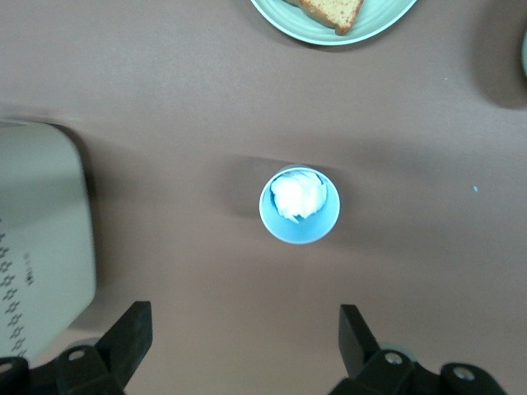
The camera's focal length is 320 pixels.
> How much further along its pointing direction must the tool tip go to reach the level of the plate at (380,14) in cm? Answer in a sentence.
The fingertips would draw level with the plate at (380,14) after a forward move of 17.7cm.
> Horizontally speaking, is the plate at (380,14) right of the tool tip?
yes
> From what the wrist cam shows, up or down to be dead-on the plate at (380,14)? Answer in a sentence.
Pointing the TCP at the plate at (380,14) means moving it in the image up.
